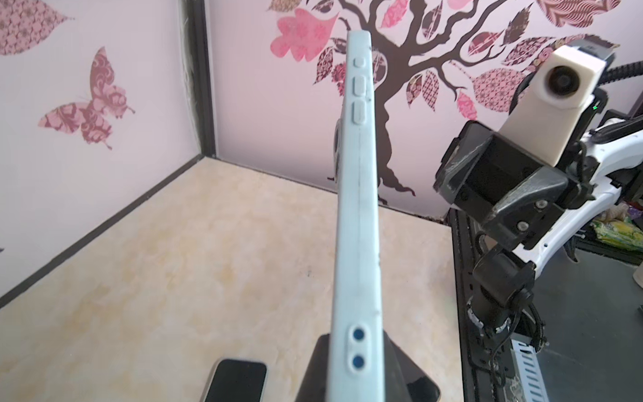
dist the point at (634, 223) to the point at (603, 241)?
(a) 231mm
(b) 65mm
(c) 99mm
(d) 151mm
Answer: a
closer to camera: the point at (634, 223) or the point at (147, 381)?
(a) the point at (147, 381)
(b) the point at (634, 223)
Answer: a
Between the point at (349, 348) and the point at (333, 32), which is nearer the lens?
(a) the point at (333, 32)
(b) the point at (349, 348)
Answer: b
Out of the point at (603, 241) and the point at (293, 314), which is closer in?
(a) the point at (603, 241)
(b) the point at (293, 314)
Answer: b
